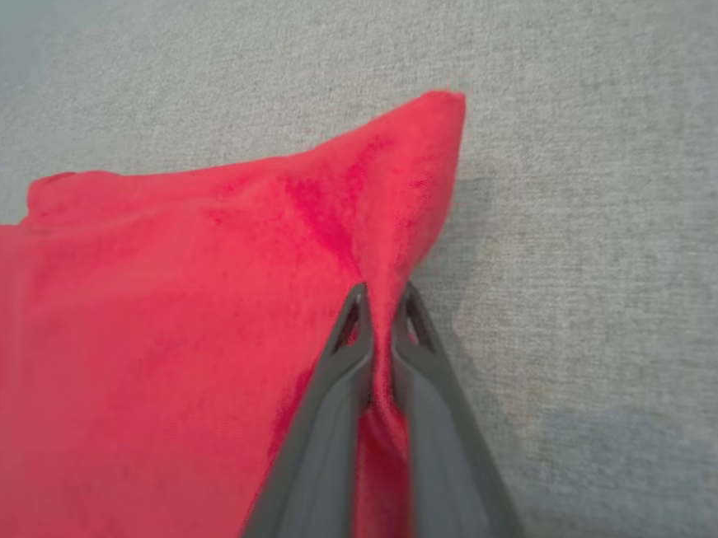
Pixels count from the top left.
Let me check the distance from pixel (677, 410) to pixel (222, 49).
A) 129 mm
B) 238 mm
B)
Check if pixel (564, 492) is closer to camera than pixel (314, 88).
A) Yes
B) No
A)
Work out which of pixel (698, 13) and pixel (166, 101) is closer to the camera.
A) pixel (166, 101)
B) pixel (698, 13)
B)
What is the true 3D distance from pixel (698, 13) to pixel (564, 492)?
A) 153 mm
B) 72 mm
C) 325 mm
A)
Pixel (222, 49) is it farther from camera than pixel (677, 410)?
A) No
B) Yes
B)
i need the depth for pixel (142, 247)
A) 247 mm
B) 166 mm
B)
